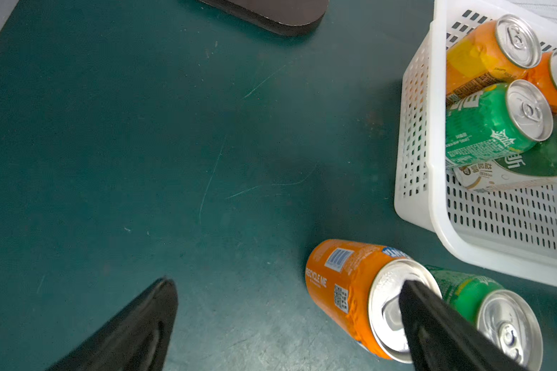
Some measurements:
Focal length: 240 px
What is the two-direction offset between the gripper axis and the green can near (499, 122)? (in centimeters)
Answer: To line the gripper up with the green can near (499, 122) in its own frame, it should move 18.3 cm to the right and 2.2 cm up.
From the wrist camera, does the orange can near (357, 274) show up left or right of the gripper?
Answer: The answer is right.
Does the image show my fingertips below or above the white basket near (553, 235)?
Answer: The fingertips appear below the white basket near (553, 235) in the image.
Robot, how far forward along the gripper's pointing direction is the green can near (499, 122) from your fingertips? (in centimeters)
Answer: 13.5 cm or so.
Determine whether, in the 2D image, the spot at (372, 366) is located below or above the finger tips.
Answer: In the 2D image, the spot at (372, 366) is below the finger tips.
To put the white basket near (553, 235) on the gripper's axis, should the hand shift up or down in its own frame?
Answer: For pointing at the white basket near (553, 235), the required vertical shift in the gripper's frame is down.
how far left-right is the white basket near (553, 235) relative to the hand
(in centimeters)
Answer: About 36.5 cm to the right.
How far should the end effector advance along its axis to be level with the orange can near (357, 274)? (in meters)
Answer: About 0.046 m along the axis.
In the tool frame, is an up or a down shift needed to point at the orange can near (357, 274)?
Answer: To aim directly at the orange can near (357, 274), the end effector must shift, in its own frame, down.
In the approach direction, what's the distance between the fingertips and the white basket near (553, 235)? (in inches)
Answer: Roughly 7.3 in.
